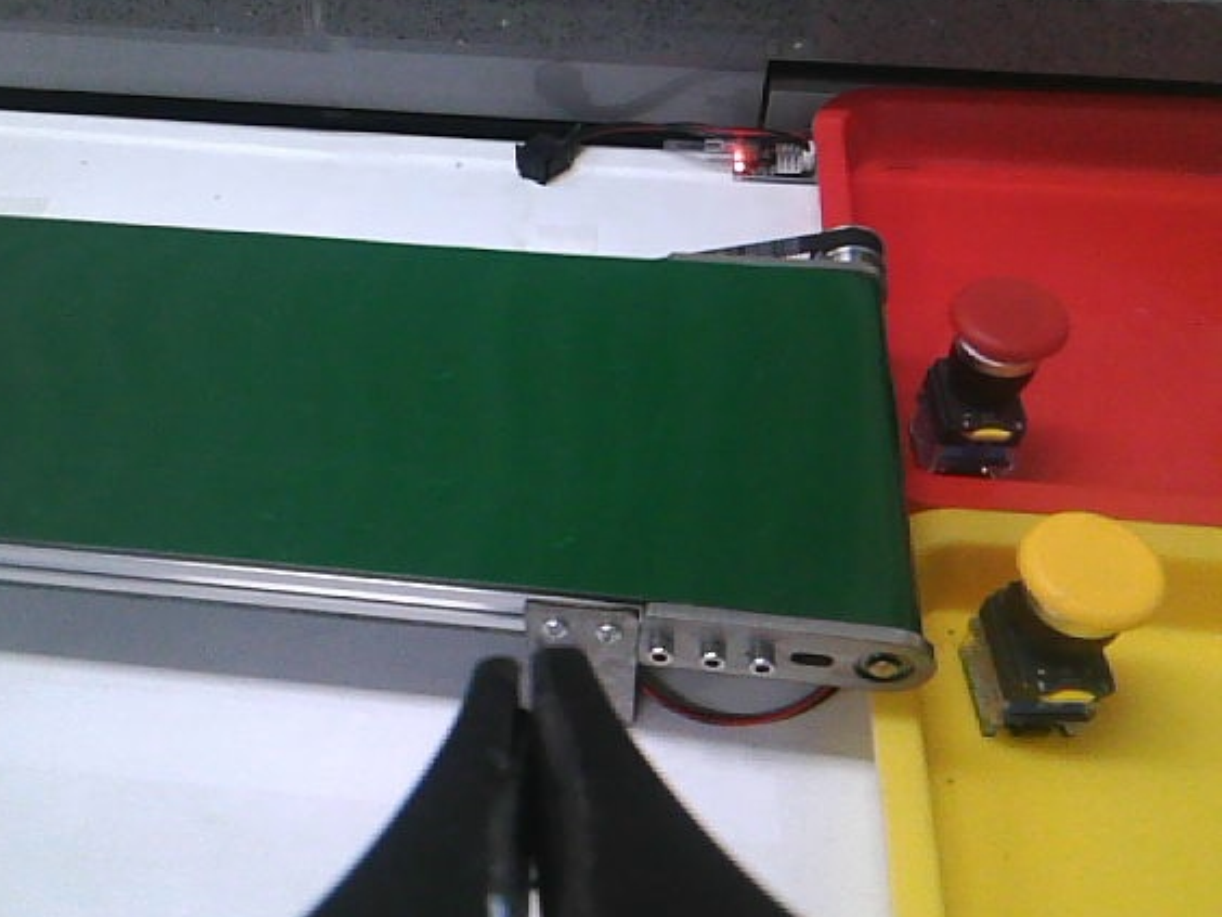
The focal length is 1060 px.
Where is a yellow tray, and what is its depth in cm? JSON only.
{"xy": [1056, 861], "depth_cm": 31.1}
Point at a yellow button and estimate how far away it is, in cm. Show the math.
Pixel: (1095, 579)
Edge pixels: (1062, 515), (1120, 629)
Apparent size = sqrt((1120 - 1062)^2 + (629 - 515)^2) = 128 px
Real size: about 3.4 cm
Depth = focal length * real size / apparent size = 1060 * 3.4 / 128 = 28.2 cm
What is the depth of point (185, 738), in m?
0.349
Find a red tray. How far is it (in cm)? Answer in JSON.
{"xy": [1084, 198], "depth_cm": 50.5}
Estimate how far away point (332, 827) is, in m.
0.330
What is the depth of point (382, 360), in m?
0.358
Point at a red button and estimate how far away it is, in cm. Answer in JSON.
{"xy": [1008, 319], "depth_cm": 35.0}
